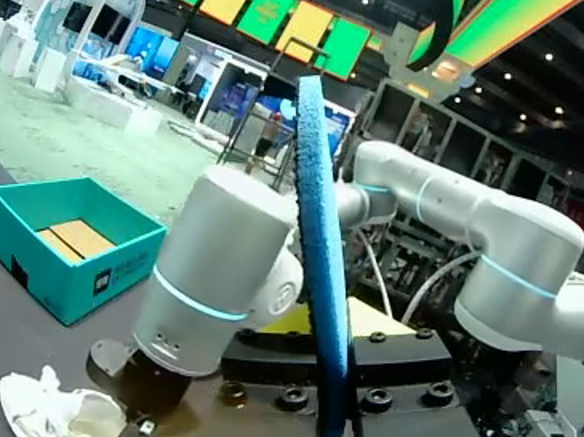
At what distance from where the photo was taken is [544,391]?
145.4cm

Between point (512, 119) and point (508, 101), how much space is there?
1.364 feet

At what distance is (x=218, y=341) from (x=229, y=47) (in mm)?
7581

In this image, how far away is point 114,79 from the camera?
517.8 centimetres

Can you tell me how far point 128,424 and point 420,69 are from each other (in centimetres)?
716.8

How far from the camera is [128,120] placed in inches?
200.55

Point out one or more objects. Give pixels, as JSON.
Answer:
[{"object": "insole", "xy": [327, 306]}, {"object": "shoe", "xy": [68, 426]}]

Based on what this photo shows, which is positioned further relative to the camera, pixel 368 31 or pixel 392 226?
pixel 368 31

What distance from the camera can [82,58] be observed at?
459.9 cm

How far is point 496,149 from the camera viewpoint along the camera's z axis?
2108 mm

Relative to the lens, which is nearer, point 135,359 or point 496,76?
point 135,359

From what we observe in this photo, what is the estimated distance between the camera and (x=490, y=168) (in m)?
2.152

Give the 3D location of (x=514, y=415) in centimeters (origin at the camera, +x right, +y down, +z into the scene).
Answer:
(139.0, 140.8, 163.8)

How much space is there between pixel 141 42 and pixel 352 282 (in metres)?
6.837

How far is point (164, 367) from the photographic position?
285 mm

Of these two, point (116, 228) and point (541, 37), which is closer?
point (116, 228)

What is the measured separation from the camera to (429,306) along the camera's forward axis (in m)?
2.584

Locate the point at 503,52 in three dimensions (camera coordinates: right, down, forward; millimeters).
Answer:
(3745, -2973, 4696)
